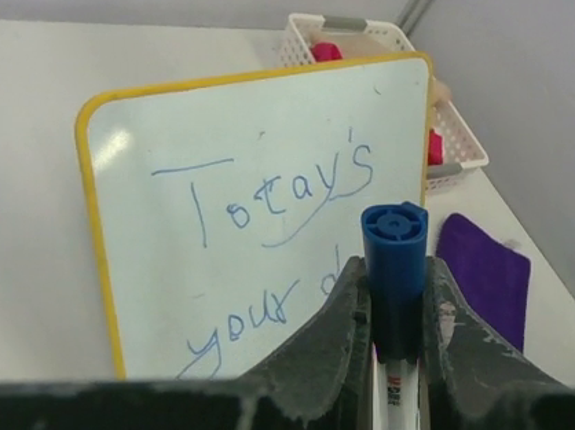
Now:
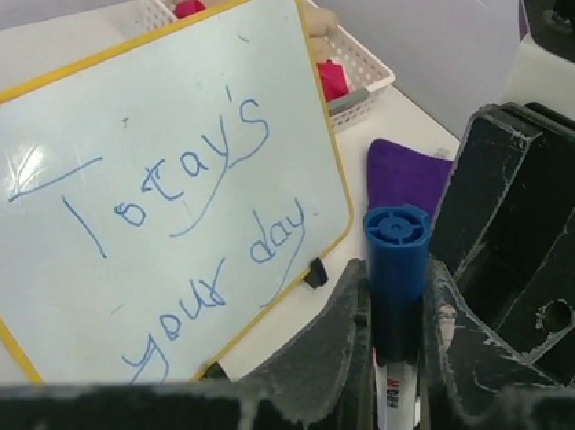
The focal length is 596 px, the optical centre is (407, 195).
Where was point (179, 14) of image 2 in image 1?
[316, 53]
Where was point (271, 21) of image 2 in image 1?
[404, 82]
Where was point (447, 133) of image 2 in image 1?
[522, 229]
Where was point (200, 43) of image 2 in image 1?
[342, 85]
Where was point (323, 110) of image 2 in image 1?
[423, 173]
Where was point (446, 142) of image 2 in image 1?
[519, 235]
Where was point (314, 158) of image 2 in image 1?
hidden
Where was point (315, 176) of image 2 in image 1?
hidden
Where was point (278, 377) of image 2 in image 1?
on the gripper
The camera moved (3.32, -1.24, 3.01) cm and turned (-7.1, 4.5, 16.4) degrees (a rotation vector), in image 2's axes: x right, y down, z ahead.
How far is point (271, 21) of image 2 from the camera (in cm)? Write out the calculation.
Match in image 1: (404, 82)
Lens distortion: small
Corrected for the turn = (404, 82) rotated by (7.1, -4.5, -16.4) degrees = (313, 16)
Shift in x = 313 - 271 = 42 px
Pixels from centre = 313 - 407 = -94 px
Depth = (focal length · move right - pixels from centre · move ahead) / shift = (596 · 3.32 - (-94) · 3.01) / 42 = (1978.72 - (-282.94)) / 42 = 2261.66 / 42 = 53.8 cm
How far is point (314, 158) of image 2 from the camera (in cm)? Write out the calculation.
Match in image 1: hidden, so can't triangulate
Depth by eye ≈ 60.4 cm
